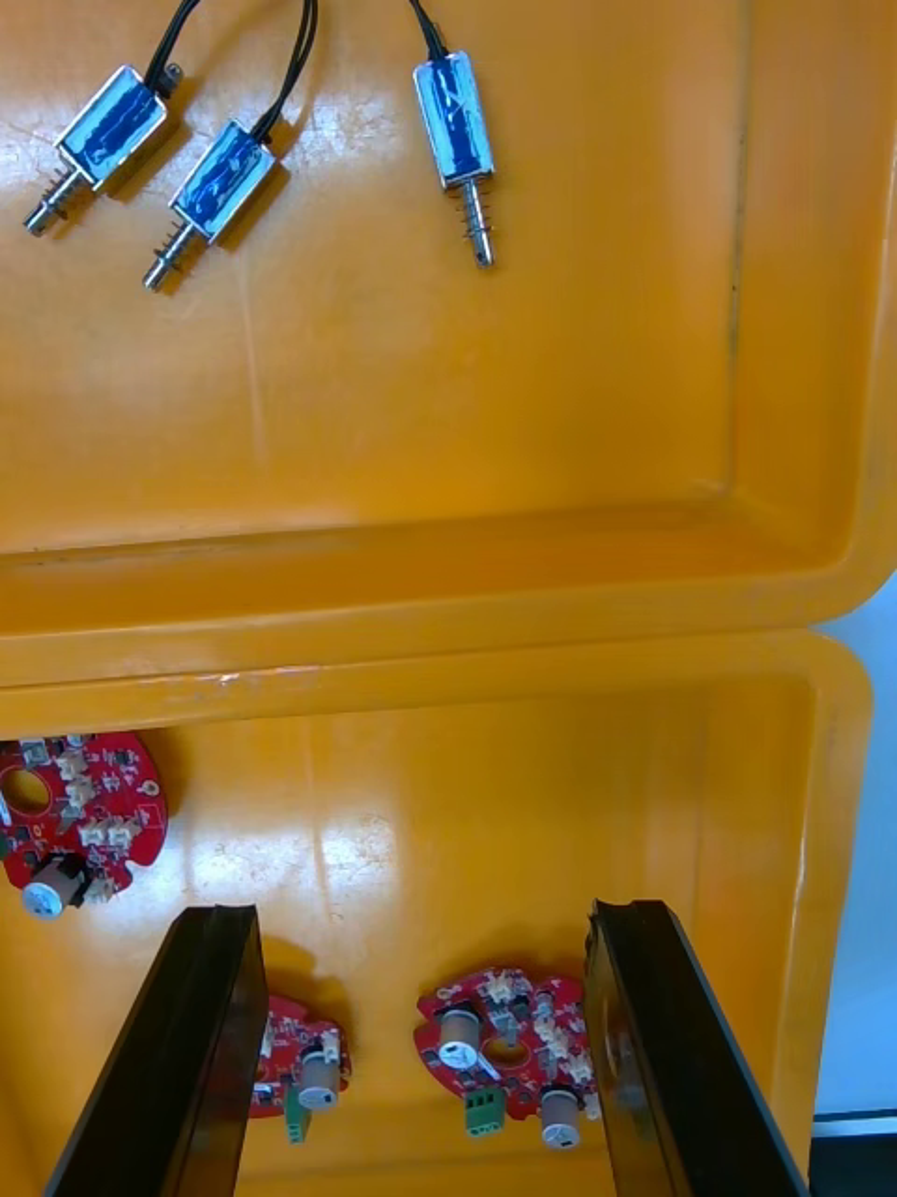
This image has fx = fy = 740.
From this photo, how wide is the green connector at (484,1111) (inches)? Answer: 0.6
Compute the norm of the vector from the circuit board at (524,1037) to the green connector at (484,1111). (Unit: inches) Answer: 1.8
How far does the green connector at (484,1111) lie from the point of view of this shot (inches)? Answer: 12.0
